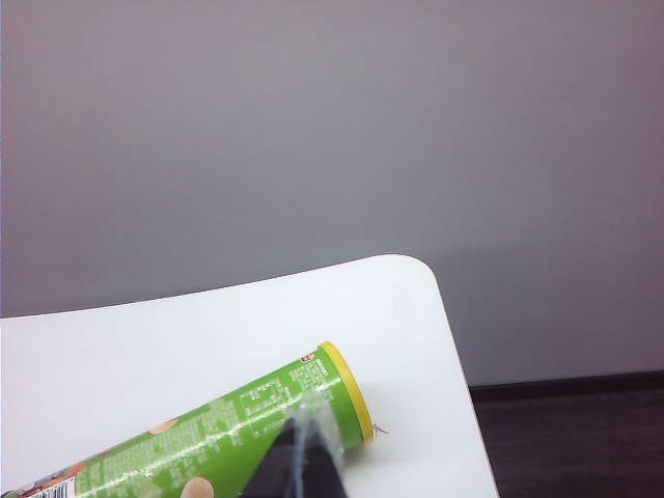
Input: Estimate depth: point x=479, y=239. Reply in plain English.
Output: Roughly 84.3 cm from the viewpoint.
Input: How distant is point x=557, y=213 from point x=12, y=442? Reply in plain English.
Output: Approximately 79.9 cm.
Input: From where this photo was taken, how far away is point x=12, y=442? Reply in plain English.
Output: Roughly 37.3 cm from the viewpoint.
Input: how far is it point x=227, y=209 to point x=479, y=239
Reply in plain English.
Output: I get 45.0 cm.
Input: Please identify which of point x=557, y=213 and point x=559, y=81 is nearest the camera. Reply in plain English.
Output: Point x=559, y=81 is nearer the lens.
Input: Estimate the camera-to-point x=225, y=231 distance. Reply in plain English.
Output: Roughly 85.1 cm from the viewpoint.
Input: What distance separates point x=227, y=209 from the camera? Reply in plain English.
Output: 82.4 cm from the camera.
